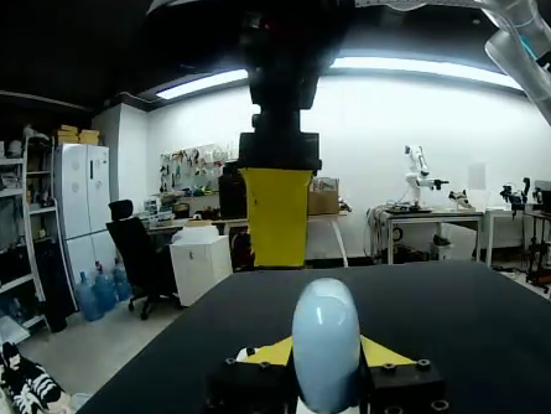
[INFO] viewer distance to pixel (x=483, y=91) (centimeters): 249
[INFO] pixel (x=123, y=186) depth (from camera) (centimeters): 322
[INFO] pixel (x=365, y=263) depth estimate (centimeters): 300
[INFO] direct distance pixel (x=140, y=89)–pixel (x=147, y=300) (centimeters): 288
